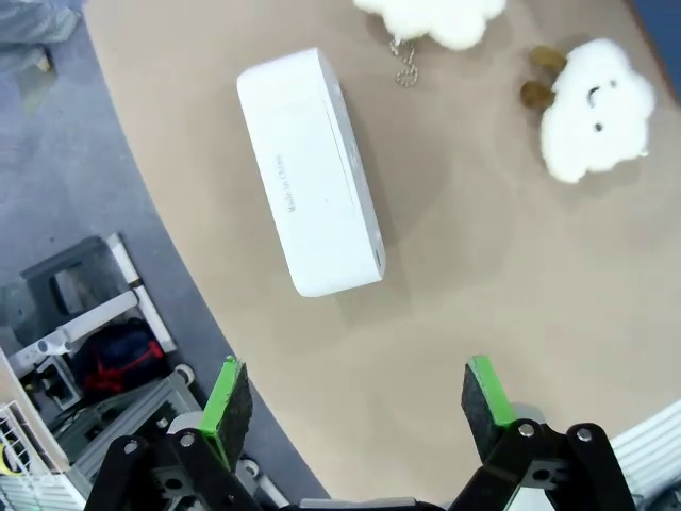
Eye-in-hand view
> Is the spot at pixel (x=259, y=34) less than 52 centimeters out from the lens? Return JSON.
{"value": true}
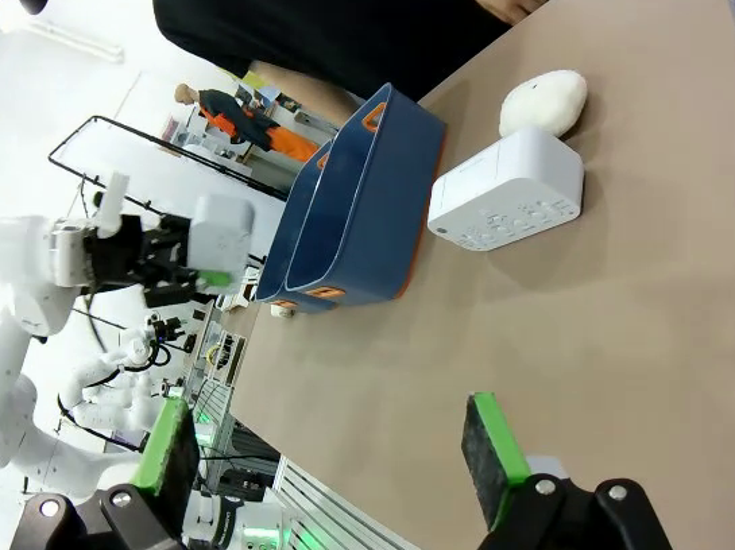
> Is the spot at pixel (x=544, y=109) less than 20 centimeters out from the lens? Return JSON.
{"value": false}
